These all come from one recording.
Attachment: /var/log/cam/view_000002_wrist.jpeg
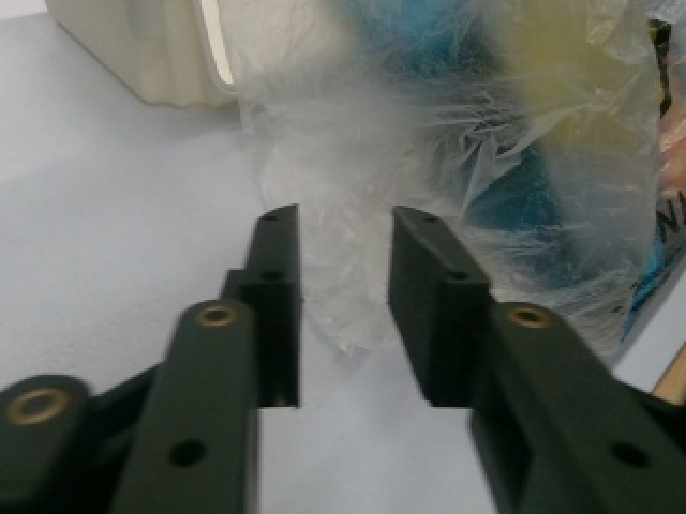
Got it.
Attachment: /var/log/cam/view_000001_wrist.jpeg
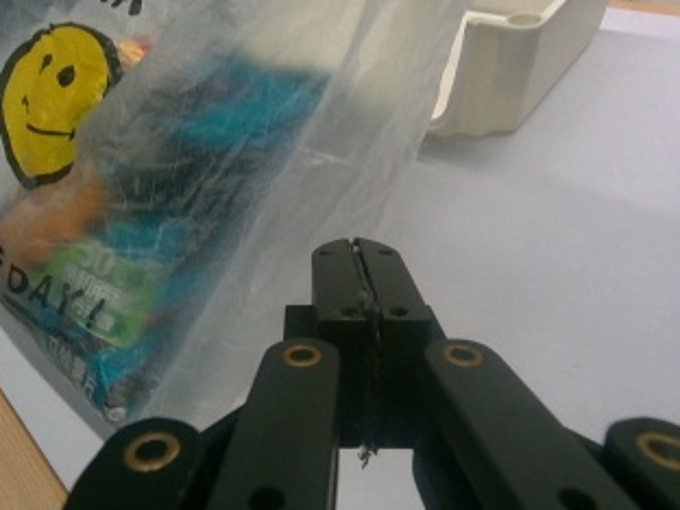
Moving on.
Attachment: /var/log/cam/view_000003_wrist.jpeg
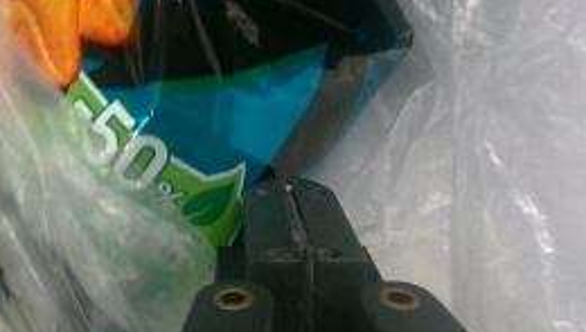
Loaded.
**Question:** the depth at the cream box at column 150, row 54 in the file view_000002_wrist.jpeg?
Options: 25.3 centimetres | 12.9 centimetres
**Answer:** 25.3 centimetres

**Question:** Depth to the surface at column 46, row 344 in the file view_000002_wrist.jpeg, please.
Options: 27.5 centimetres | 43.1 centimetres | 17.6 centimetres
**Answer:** 17.6 centimetres

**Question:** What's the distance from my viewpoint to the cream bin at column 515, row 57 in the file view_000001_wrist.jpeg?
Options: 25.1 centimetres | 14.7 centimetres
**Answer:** 25.1 centimetres

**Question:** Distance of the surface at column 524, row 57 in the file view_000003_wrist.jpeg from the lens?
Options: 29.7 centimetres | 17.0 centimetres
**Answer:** 17.0 centimetres

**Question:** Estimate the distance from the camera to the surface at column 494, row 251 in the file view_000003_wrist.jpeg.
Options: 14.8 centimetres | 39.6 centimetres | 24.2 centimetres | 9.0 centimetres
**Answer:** 14.8 centimetres

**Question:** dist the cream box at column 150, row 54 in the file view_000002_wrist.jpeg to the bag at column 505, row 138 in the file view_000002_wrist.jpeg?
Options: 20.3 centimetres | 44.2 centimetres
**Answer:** 20.3 centimetres

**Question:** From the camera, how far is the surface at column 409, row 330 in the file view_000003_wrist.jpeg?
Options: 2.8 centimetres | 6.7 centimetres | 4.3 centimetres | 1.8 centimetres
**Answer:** 6.7 centimetres

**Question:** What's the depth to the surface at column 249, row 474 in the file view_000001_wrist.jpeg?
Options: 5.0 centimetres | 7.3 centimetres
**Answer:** 5.0 centimetres

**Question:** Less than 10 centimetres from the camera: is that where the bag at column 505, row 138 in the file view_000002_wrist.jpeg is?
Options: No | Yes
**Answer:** No

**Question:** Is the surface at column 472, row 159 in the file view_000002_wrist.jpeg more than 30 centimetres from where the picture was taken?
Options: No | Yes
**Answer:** No

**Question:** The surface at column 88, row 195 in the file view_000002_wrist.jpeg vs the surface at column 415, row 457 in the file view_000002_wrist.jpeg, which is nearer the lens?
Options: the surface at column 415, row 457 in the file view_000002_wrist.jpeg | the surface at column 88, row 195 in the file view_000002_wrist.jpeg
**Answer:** the surface at column 415, row 457 in the file view_000002_wrist.jpeg

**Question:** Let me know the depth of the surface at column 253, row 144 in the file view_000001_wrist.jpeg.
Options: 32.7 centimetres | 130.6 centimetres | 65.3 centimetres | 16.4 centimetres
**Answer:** 16.4 centimetres

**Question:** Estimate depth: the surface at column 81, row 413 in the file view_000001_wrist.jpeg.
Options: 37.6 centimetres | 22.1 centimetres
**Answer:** 22.1 centimetres

